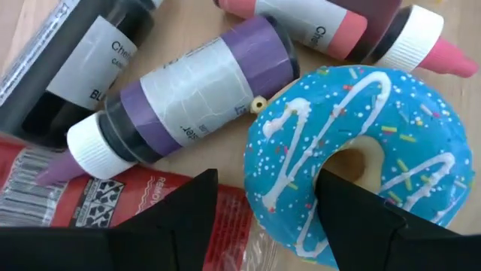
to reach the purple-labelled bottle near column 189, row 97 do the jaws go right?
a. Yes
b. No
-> b.
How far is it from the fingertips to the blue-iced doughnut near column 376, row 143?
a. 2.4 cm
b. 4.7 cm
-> b.
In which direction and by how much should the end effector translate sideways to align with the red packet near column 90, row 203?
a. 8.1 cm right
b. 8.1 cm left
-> b.
